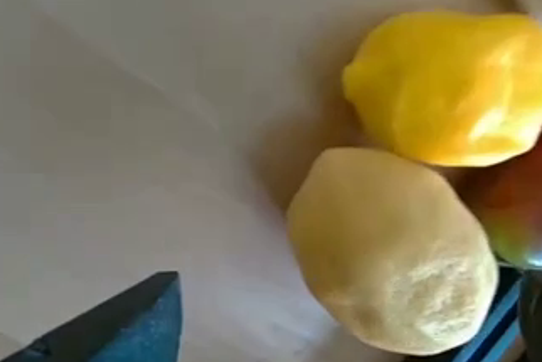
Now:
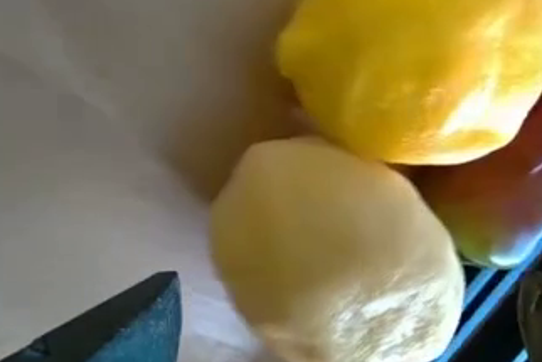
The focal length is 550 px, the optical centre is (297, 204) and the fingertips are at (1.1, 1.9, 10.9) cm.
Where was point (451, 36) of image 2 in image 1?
[472, 63]
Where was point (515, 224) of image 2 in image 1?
out of view
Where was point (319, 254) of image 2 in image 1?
[374, 230]
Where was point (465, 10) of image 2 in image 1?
[482, 45]
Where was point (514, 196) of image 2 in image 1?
[541, 204]
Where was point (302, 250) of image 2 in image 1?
[360, 226]
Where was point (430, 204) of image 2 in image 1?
[466, 203]
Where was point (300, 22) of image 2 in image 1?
[360, 59]
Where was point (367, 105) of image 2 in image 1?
[409, 116]
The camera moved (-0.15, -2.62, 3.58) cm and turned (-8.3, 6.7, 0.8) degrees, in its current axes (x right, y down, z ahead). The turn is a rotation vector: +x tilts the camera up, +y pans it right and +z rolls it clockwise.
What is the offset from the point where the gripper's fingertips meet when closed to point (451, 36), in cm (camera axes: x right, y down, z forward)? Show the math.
Match in image 1: (472, 63)
Lens distortion: small
Without the rotation = (472, 63) rotated by (8.3, -6.7, -0.8) degrees = (407, -22)
Shift in y = -22 - 36 = -58 px
Pixels from centre = -22 - 204 = -226 px
Depth = (focal length * move down - pixels from centre * move ahead) / shift = (550 * (-2.62) - (-226) * 3.58) / (-58) = (-1441 - (-809.08)) / (-58) = -631.92 / (-58) = 10.9 cm
Right of the camera = (x - centre x) * depth / focal length = (451 - 297) * 10.9 / 550 = 3.1 cm
Down from the camera = (y - centre y) * depth / focal length = (36 - 204) * 10.9 / 550 = -3.3 cm
Offset = (right, down, depth) - fingertips = (3.1, -3.3, 10.9) - (1.1, 1.9, 10.9) = (2.0, -5.2, 0.0) cm
Would closing now pinch that exact spot? no
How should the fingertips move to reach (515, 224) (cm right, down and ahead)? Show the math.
Match in image 1: out of view, so can't triangulate
Depth ≈ 15.8 cm
Right of the camera = (x - centre x) * depth / focal length = (515 - 297) * 15.8 / 550 = 6.3 cm
Down from the camera = (y - centre y) * depth / focal length = (224 - 204) * 15.8 / 550 = 0.6 cm
Offset = (right, down, depth) - fingertips = (6.3, 0.6, 15.8) - (1.1, 1.9, 10.9) = (5.2, -1.3, 4.9) cm
Would closing now pinch that exact spot? no
